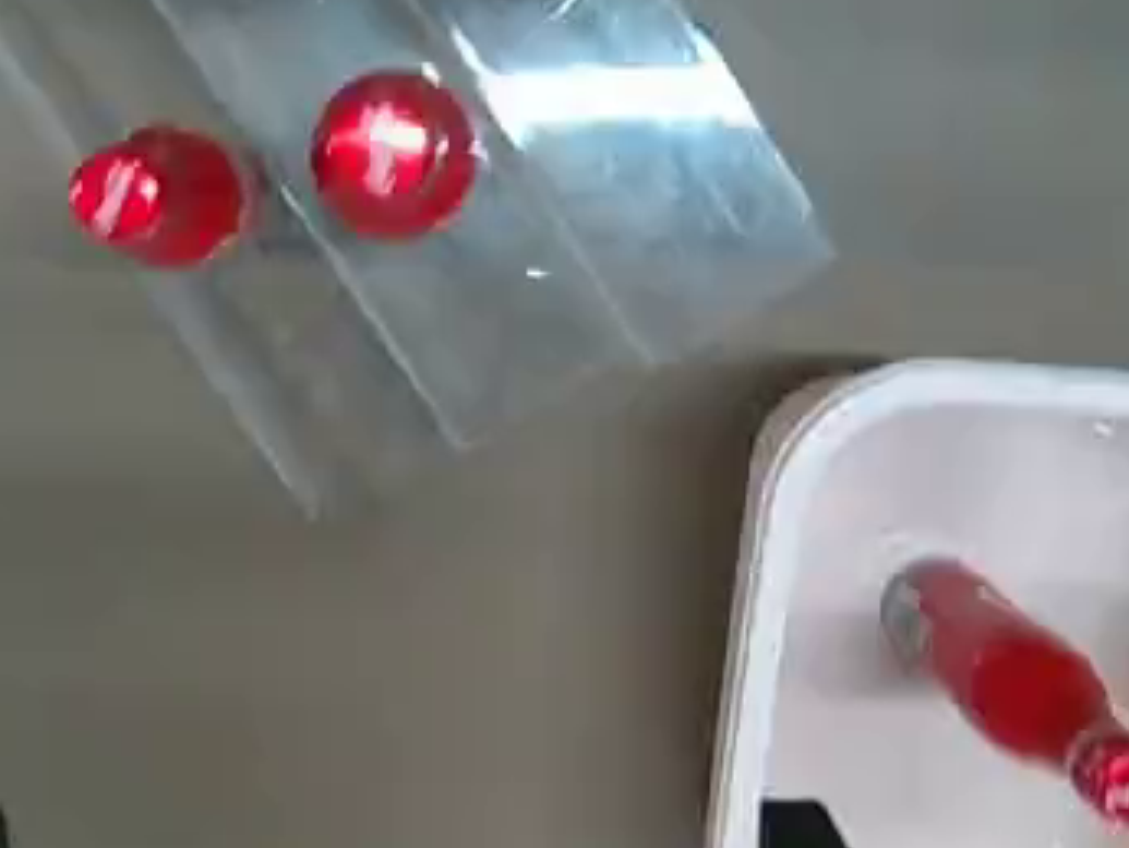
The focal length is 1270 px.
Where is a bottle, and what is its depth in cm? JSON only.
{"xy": [1016, 685], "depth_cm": 48.8}
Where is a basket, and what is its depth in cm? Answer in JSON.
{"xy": [744, 728], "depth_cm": 47.0}
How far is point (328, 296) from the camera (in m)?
0.589
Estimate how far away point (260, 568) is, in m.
0.608
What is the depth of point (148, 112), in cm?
57.7
